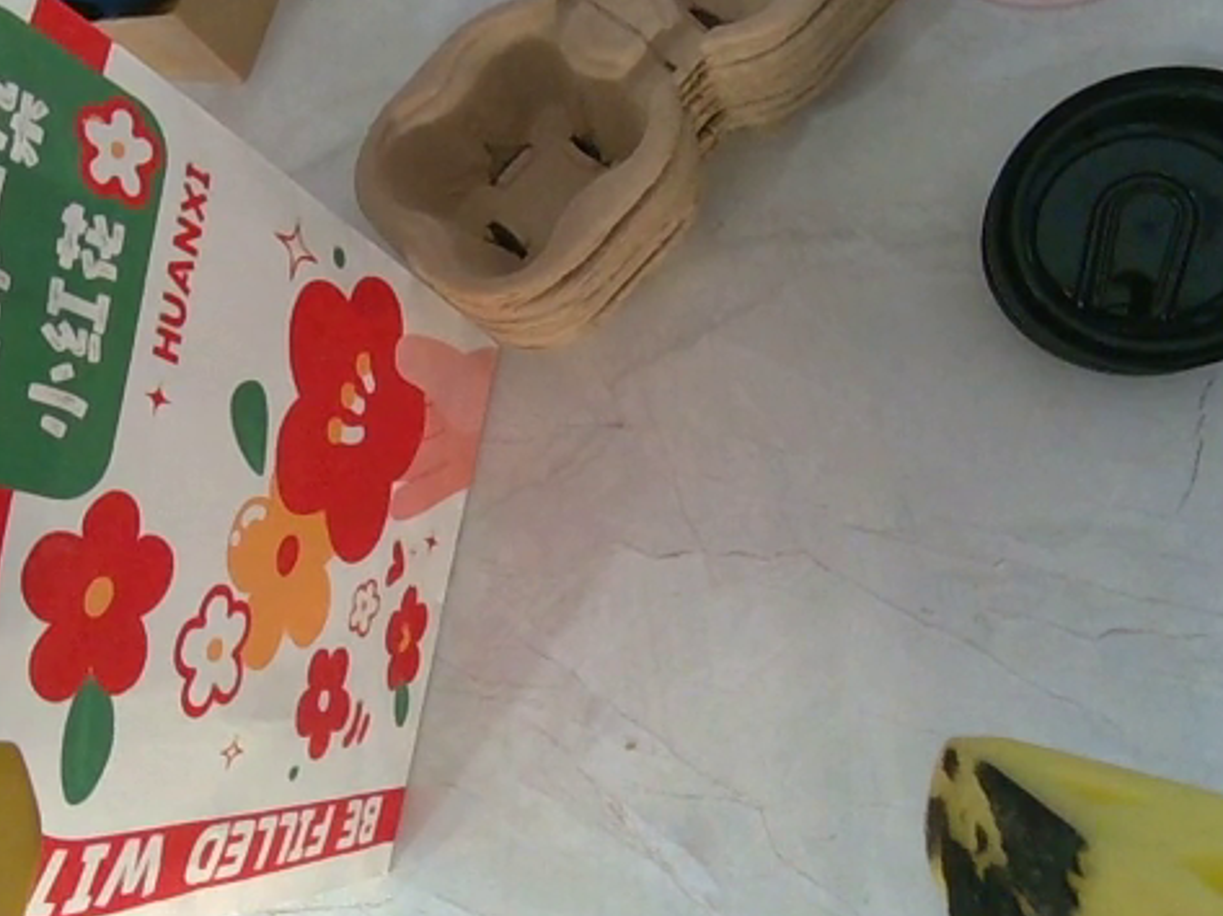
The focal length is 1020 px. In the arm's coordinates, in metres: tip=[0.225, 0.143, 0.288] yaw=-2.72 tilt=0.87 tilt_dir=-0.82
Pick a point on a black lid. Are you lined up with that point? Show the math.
Black lid: pixel (1144, 213)
Spot straight below the gripper: (779, 783)
Error right in the image ~ 0.132 m
Error up in the image ~ 0.165 m
Image right, in the arm's axes = (cos(yaw), sin(yaw)) = (cos(-2.72), sin(-2.72)) = (-0.912, -0.409)
Image up, in the arm's axes = (-sin(yaw), cos(yaw)) = (0.409, -0.912)
Move = error right * image right + error up * image up = 0.132 * (-0.912, -0.409) + 0.165 * (0.409, -0.912) = (-0.053, -0.204) m
Goal = tip + move = (0.225, 0.143) + (-0.053, -0.204) = (0.172, -0.061) m
Distance to move = sqrt((-0.053)**2 + (-0.204)**2) = 0.211 m
Lined up (within 0.02 m)? 0.211 >= 0.02, so no
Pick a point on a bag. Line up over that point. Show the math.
Bag: pixel (109, 459)
Spot straight below the gripper: (779, 783)
Error right in the image ~ -0.118 m
Error up in the image ~ 0.069 m
Image right, in the arm's axes = (cos(yaw), sin(yaw)) = (cos(-2.72), sin(-2.72)) = (-0.912, -0.409)
Image up, in the arm's axes = (-sin(yaw), cos(yaw)) = (0.409, -0.912)
Move = error right * image right + error up * image up = -0.118 * (-0.912, -0.409) + 0.069 * (0.409, -0.912) = (0.136, -0.015) m
Goal = tip + move = (0.225, 0.143) + (0.136, -0.015) = (0.361, 0.128) m
Distance to move = sqrt(0.136**2 + (-0.015)**2) = 0.137 m
Lined up to begin with (within 0.02 m)? 0.137 >= 0.02, so no
